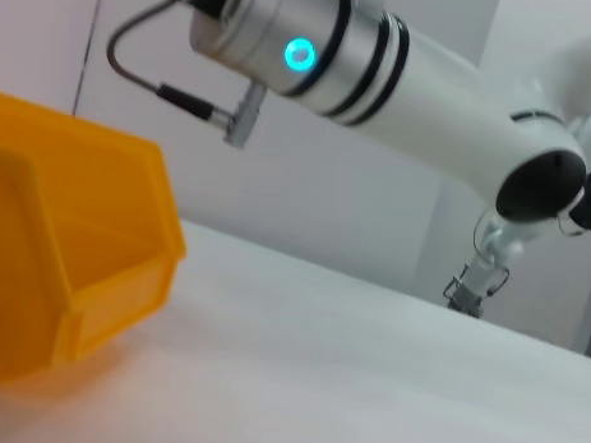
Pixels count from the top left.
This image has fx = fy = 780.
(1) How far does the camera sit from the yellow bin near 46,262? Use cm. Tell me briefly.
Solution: The camera is 36.0 cm from the yellow bin near 46,262.
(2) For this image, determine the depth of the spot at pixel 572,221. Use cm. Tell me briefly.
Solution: It's about 197.4 cm away.
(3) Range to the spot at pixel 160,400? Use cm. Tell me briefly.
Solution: The spot at pixel 160,400 sits about 42.9 cm away.
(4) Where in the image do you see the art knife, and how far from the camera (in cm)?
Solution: I don't see any art knife in this image.
